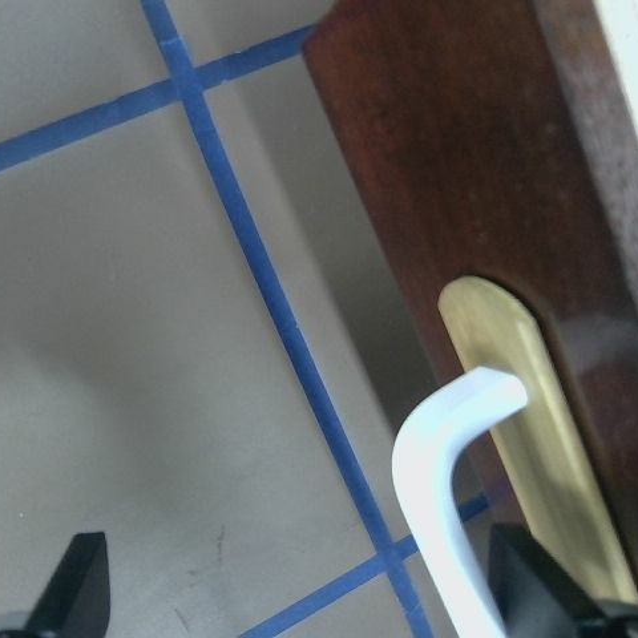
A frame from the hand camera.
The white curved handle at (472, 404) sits 6cm from the gripper's fingertips.
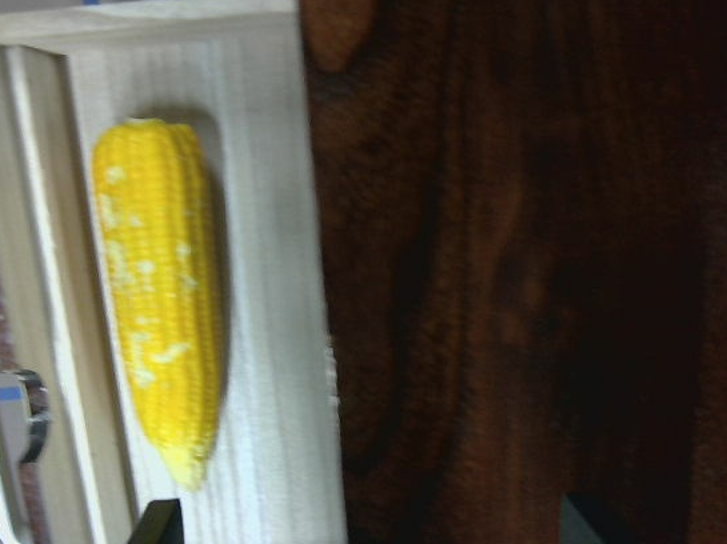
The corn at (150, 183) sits 16cm from the gripper's fingertips.
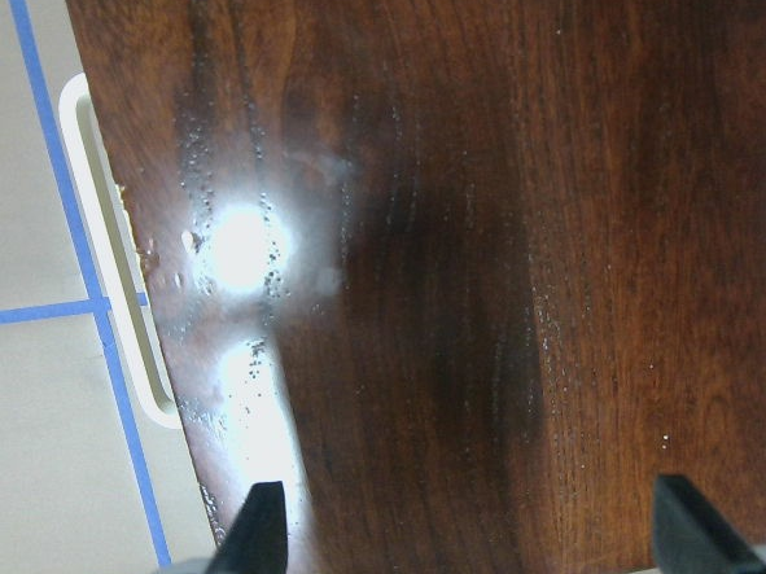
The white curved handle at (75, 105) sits 23cm from the gripper's fingertips.
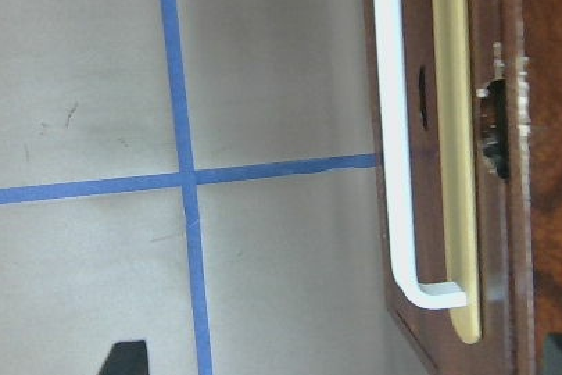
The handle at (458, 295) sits 15cm from the gripper's fingertips.
